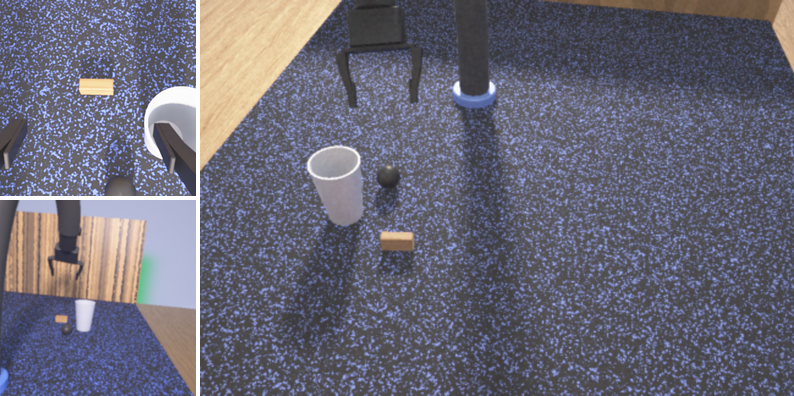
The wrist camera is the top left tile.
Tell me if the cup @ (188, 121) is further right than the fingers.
Yes.
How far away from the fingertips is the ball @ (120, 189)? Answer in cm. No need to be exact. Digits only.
17
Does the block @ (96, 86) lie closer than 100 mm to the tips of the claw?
No.
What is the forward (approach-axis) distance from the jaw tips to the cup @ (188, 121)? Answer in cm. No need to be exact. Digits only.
14
